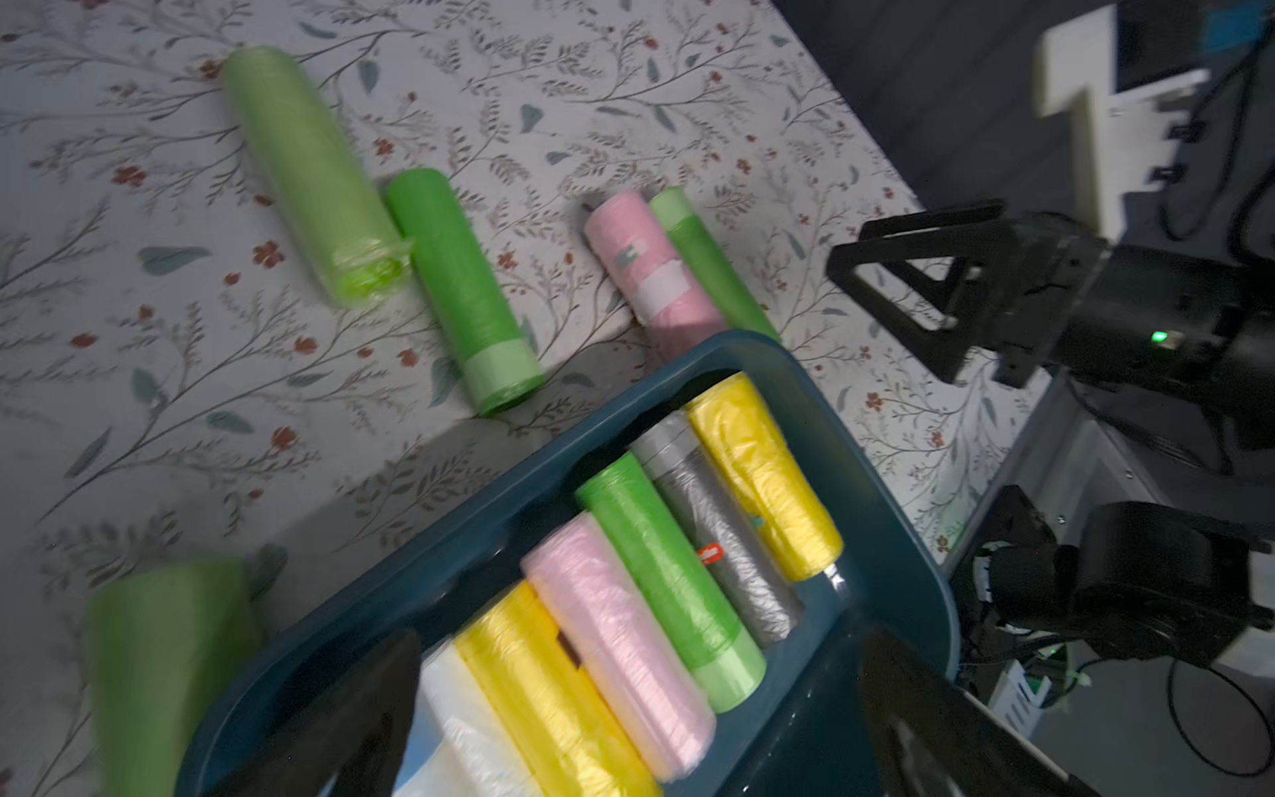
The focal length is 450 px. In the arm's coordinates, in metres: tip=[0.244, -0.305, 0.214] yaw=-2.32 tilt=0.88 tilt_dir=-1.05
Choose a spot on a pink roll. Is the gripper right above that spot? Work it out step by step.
Pink roll: at (573, 568)
Where the gripper would land: (535, 607)
Gap right in the image: about 0.016 m
Gap up in the image: about 0.018 m
Image right, in the arm's axes = (cos(yaw), sin(yaw)) = (cos(-2.32), sin(-2.32)) = (-0.681, -0.732)
Image up, in the arm's axes = (-sin(yaw), cos(yaw)) = (0.732, -0.681)
Move = gap right * image right + gap up * image up = 0.016 * (-0.681, -0.732) + 0.018 * (0.732, -0.681) = (0.002, -0.024) m
Goal = tip + move = (0.244, -0.305) + (0.002, -0.024) = (0.246, -0.329) m
Length of the move = sqrt(0.002^2 + (-0.024)^2) = 0.024 m
Lined up (within 0.02 m)? 0.024 >= 0.02, so no
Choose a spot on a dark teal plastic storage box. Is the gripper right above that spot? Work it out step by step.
Dark teal plastic storage box: at (790, 742)
Where the gripper would land: (535, 607)
Gap right in the image: about 0.170 m
Gap up in the image: about -0.079 m
Image right, in the arm's axes = (cos(yaw), sin(yaw)) = (cos(-2.32), sin(-2.32)) = (-0.681, -0.732)
Image up, in the arm's axes = (-sin(yaw), cos(yaw)) = (0.732, -0.681)
Move = gap right * image right + gap up * image up = 0.170 * (-0.681, -0.732) + (-0.079) * (0.732, -0.681) = (-0.174, -0.071) m
Goal = tip + move = (0.244, -0.305) + (-0.174, -0.071) = (0.070, -0.376) m
Length of the move = sqrt((-0.174)^2 + (-0.071)^2) = 0.188 m
Lined up (within 0.02 m)? 0.188 >= 0.02, so no
